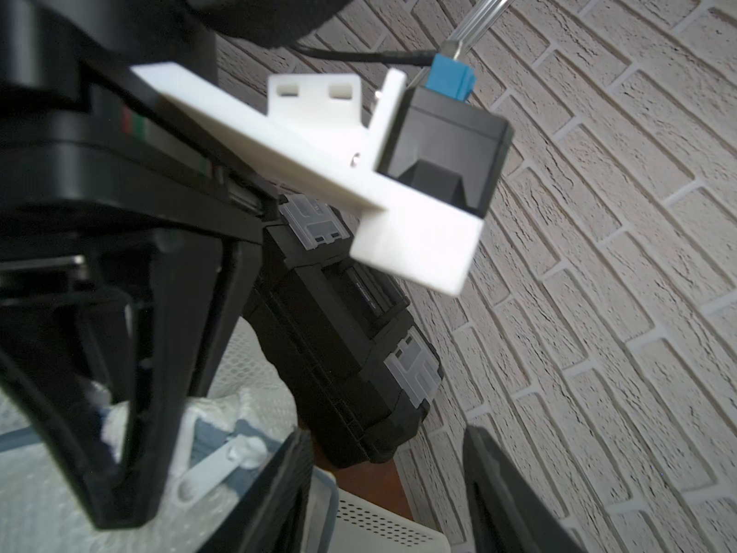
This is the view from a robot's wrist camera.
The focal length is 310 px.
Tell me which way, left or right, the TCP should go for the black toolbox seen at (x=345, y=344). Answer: left
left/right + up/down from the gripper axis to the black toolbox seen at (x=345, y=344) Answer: left by 0.066 m; down by 0.197 m
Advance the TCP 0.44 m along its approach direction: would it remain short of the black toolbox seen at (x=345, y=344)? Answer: no
